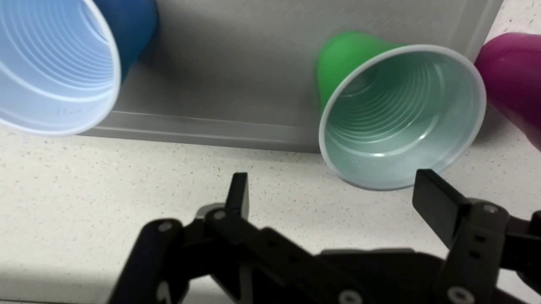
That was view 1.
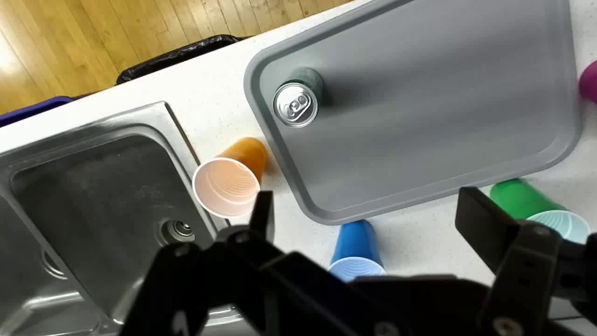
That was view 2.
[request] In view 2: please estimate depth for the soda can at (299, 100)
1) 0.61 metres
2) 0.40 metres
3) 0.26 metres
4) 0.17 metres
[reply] 2
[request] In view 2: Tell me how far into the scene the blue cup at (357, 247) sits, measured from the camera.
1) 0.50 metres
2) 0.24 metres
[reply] 1
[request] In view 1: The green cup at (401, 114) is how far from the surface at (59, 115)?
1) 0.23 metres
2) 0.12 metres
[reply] 1
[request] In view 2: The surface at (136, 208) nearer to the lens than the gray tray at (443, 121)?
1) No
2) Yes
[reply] 1
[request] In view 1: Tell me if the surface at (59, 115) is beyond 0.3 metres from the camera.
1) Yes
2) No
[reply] 2
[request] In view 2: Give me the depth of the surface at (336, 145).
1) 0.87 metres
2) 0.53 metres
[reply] 2
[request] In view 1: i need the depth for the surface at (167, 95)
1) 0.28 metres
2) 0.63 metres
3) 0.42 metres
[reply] 1
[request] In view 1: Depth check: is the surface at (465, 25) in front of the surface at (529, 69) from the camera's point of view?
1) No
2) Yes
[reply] 1
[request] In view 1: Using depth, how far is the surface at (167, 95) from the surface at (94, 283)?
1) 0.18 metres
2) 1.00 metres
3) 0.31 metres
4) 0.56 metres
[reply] 3
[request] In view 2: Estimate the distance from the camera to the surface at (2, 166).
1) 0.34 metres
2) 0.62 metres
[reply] 2
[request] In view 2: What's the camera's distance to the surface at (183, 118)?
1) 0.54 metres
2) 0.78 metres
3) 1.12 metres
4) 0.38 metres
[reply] 1
